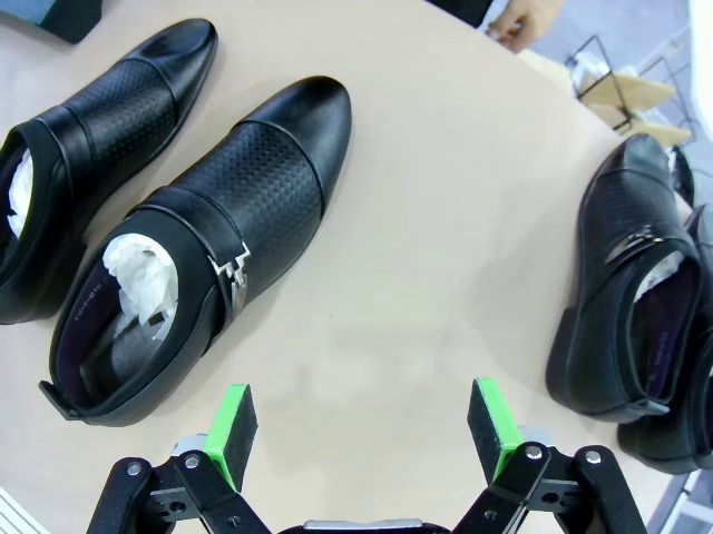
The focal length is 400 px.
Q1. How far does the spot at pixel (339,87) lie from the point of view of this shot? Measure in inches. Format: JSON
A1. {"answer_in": 10.7}

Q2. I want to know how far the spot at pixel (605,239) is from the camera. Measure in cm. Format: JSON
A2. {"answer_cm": 26.4}

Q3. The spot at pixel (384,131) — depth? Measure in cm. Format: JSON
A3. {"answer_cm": 29.8}

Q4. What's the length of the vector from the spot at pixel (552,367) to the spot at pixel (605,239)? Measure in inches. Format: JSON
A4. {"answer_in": 4.2}

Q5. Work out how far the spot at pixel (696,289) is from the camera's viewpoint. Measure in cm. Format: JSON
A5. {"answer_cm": 22.2}

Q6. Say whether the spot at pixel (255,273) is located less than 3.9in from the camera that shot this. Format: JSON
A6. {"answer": false}

